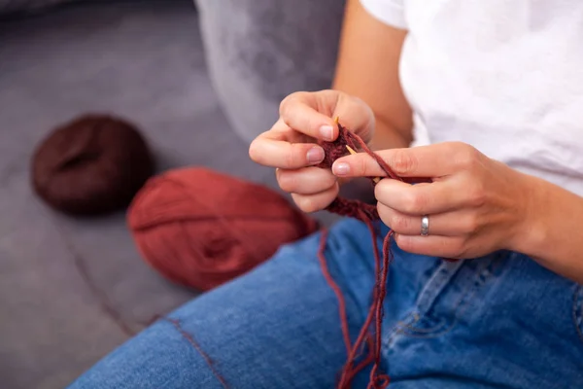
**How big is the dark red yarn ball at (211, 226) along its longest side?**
15.5 cm.

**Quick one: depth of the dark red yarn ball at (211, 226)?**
68.9 cm.

